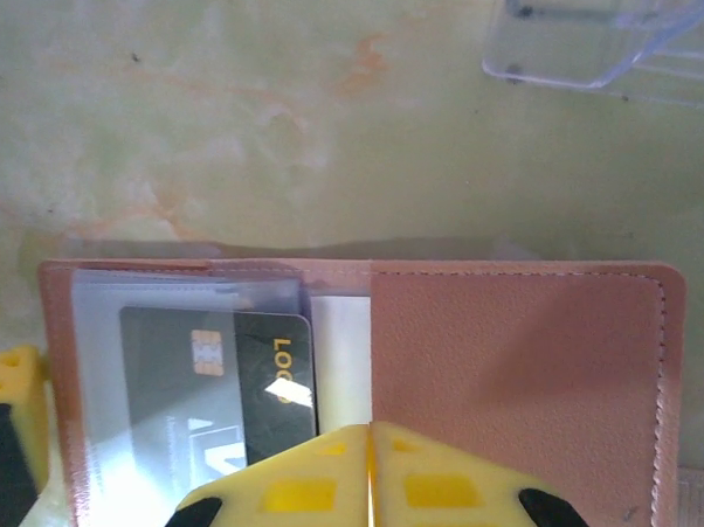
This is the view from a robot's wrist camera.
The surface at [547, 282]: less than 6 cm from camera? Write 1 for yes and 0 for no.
0

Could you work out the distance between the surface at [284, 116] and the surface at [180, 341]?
approx 6.3 cm

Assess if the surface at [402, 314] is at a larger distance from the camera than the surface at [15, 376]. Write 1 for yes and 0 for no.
0

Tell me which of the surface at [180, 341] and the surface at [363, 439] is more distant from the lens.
The more distant is the surface at [180, 341].

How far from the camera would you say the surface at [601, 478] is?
The camera is 9.0 cm from the surface at [601, 478].

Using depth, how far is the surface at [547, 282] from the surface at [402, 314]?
Estimated: 3.0 cm.

